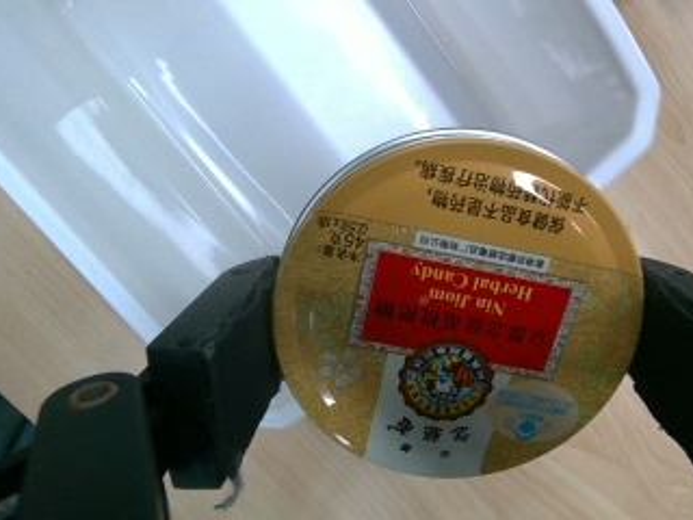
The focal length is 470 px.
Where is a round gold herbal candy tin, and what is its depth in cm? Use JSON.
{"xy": [460, 293], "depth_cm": 7.4}
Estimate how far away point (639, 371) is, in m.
0.084
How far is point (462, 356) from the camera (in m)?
0.077
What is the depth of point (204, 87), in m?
0.256
